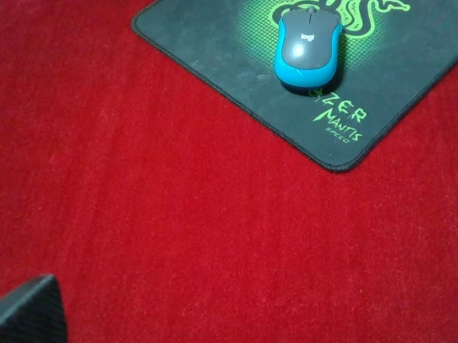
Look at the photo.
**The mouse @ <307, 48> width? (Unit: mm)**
54 mm, roughly.

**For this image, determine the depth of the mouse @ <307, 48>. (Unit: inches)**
I'd estimate 16.4 in.

